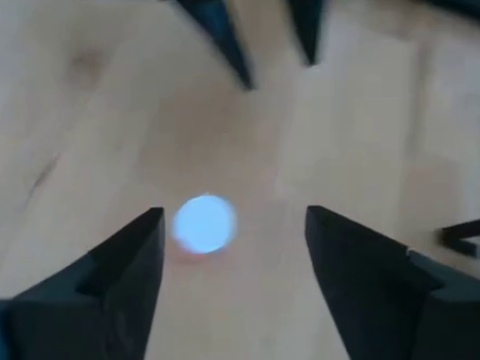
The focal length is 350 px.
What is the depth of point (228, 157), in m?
0.244
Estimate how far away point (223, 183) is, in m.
0.236
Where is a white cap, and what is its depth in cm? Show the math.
Pixel: (203, 225)
Edges: (203, 195), (203, 253)
Size in pixels = 253 - 195 = 58 px
Actual size: about 2.7 cm
Distance = focal length * actual size / size in pixels = 350 * 2.7 / 58 = 16.3 cm
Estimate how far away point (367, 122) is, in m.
0.276
